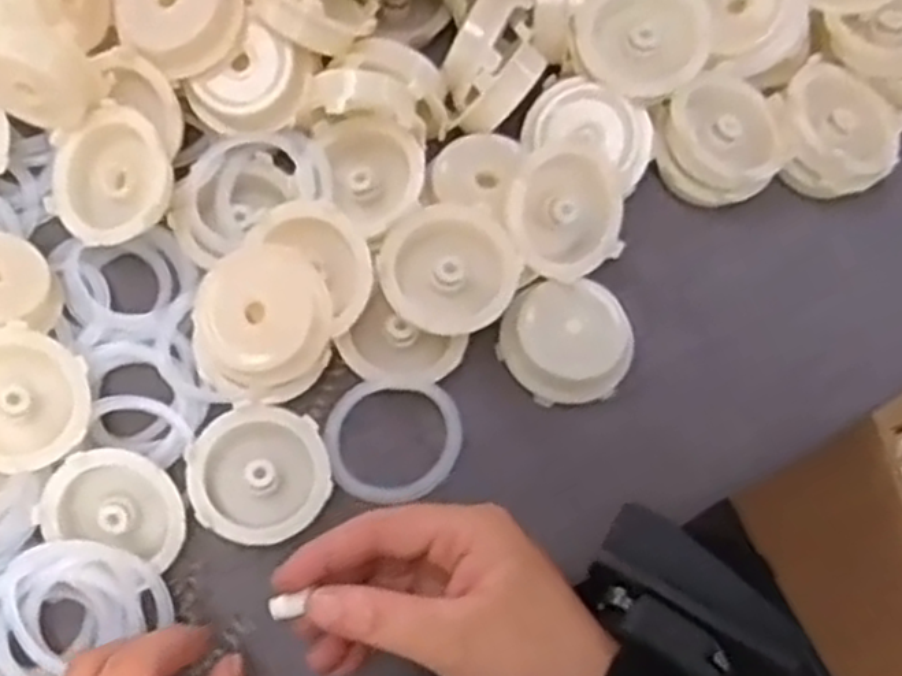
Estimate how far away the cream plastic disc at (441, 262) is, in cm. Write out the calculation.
Endpoints: (376, 269), (522, 269)
Real size ≈ 5.8 cm
Size in the image = 522 - 376 = 146 px
Focal length ≈ 990 px
Depth = focal length × real size / size in the image = 990 × 5.8 / 146 = 39.3 cm
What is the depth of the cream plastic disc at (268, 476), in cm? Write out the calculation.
Endpoints: (185, 476), (333, 476)
Real size ≈ 5.7 cm
Size in the image = 333 - 185 = 148 px
Depth = focal length × real size / size in the image = 990 × 5.7 / 148 = 38.1 cm
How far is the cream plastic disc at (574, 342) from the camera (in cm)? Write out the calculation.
Endpoints: (497, 342), (634, 342)
Real size ≈ 5.6 cm
Size in the image = 634 - 497 = 137 px
Depth = focal length × real size / size in the image = 990 × 5.6 / 137 = 40.5 cm
